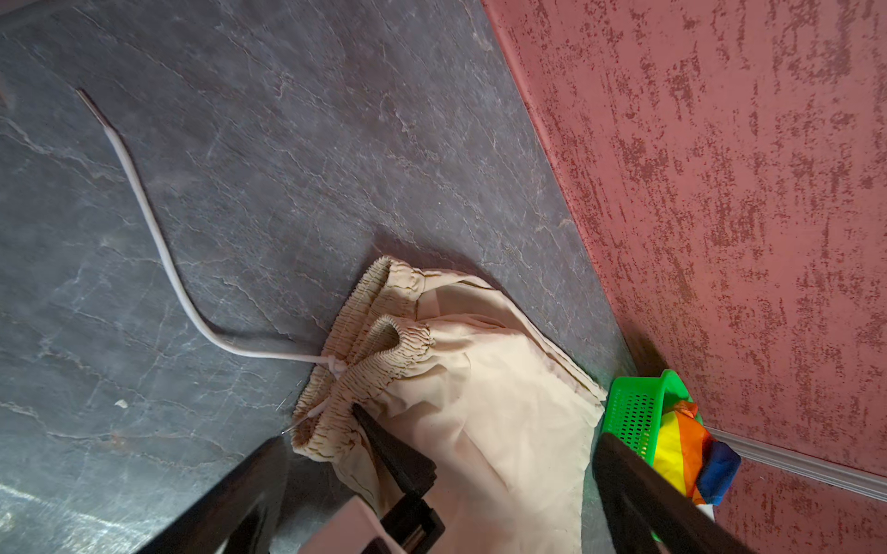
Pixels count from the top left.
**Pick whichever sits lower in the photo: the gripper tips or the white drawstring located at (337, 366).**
the gripper tips

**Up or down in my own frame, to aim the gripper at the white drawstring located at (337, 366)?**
down

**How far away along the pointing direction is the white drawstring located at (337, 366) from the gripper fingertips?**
0.135 m

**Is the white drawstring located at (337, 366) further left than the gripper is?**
yes

